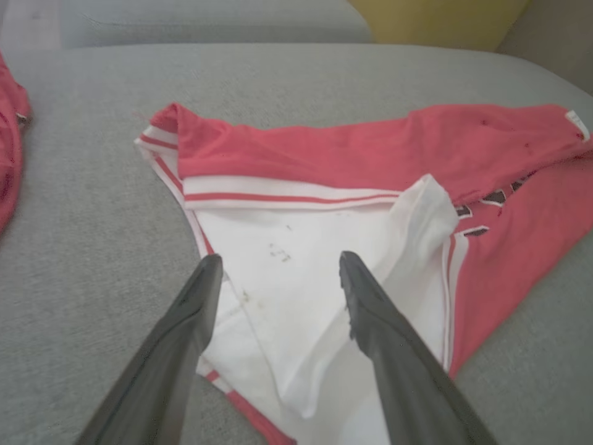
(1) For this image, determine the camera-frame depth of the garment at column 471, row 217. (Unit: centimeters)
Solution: 21.4
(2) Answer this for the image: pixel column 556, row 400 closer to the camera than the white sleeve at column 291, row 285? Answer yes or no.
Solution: no
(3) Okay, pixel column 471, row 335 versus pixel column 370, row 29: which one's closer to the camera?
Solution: pixel column 471, row 335
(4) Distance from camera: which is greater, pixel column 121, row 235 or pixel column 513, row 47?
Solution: pixel column 513, row 47
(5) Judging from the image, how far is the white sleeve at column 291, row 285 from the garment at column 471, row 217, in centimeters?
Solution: 14.3
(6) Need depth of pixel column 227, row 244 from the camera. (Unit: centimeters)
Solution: 15.8
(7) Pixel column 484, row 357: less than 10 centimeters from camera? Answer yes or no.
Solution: no
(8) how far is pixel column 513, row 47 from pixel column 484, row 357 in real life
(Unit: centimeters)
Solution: 75.9
